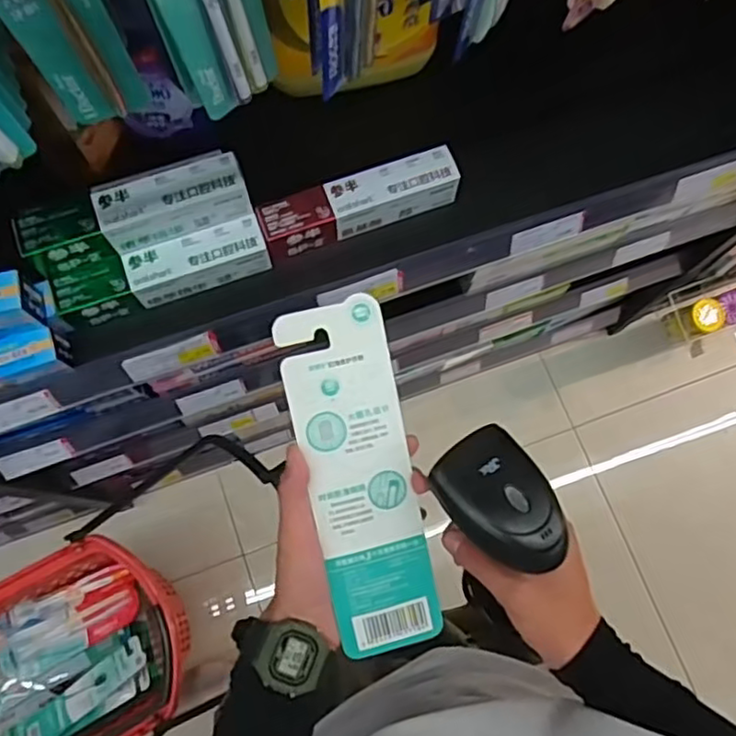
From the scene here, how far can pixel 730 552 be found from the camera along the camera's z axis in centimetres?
158.2

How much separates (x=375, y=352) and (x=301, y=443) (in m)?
0.07

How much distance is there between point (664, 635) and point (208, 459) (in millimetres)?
1037

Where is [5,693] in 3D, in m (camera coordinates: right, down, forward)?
(-0.591, 0.530, 1.054)

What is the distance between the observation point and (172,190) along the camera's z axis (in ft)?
2.10

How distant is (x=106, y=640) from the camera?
110.2 cm

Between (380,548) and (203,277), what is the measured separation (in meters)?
0.40

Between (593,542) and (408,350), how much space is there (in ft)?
2.36

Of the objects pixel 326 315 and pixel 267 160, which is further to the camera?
pixel 267 160

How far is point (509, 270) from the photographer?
893 millimetres

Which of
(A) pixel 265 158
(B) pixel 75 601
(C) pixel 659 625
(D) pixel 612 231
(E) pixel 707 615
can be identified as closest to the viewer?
(A) pixel 265 158

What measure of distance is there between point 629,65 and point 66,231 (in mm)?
765

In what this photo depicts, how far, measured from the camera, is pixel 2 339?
647 mm

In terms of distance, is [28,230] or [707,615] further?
[707,615]

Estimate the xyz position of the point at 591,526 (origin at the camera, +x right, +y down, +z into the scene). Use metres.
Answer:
(0.508, 0.361, 1.474)

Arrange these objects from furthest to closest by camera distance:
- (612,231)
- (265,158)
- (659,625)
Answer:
1. (659,625)
2. (612,231)
3. (265,158)

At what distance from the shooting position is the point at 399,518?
42.9cm

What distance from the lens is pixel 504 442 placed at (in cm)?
41.5

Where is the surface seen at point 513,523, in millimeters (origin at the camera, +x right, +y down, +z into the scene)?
(87, 93, 387)

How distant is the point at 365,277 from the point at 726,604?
1.41 metres

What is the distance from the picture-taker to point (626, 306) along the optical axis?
1404 mm

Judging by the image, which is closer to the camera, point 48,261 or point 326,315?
point 326,315

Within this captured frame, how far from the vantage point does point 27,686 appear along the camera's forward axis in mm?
1059
